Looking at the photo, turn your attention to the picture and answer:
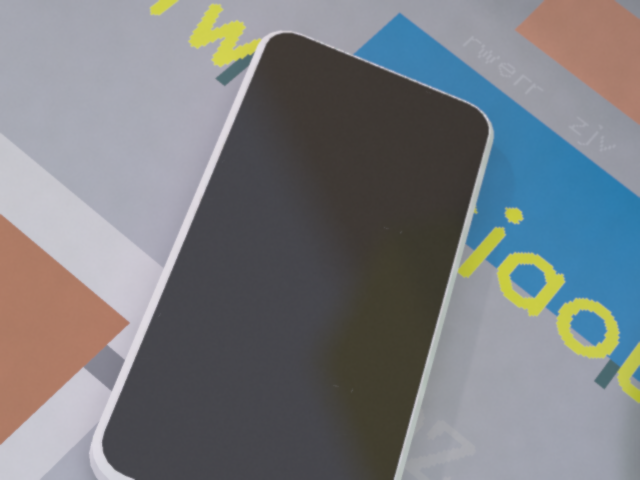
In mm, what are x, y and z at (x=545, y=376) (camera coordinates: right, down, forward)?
(60, 37, 390)

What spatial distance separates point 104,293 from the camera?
36.7 centimetres

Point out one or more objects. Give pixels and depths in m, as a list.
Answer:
- phone [302,280]: 0.375 m

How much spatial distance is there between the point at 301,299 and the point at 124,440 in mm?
61

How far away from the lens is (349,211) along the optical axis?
391mm

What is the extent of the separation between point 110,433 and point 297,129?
10.7cm

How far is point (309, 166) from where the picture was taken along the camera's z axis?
1.297 feet

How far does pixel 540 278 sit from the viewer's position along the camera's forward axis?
0.407m

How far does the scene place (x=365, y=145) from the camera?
1.327 ft

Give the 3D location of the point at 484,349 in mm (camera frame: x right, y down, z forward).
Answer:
(44, 29, 389)

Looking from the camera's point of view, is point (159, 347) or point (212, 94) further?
point (212, 94)

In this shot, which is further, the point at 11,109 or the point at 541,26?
the point at 541,26

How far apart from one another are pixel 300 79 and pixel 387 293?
0.070m

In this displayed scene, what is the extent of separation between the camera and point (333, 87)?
41.2 centimetres

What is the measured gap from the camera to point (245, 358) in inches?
14.12

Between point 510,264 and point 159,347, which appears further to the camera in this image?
point 510,264

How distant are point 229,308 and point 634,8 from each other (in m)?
0.191

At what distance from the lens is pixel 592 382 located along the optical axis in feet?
1.289
